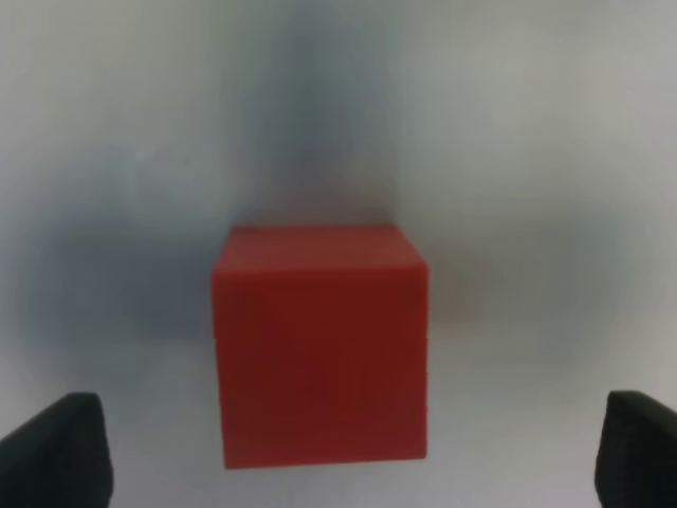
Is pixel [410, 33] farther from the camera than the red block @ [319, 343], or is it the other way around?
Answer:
Pixel [410, 33]
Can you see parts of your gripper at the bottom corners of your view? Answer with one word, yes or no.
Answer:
Yes
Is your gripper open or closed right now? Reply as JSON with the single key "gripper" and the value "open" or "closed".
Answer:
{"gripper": "open"}
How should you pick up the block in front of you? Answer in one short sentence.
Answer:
Centre the jaws around the block, then close them gently on its two opposite flat sides.
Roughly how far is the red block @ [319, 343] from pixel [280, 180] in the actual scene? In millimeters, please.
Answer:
52 mm
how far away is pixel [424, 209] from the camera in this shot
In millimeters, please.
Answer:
167 mm
